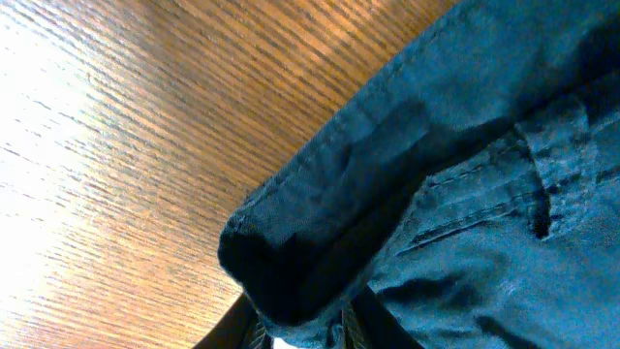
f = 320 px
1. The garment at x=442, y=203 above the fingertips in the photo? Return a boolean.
true
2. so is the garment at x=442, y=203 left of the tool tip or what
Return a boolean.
false
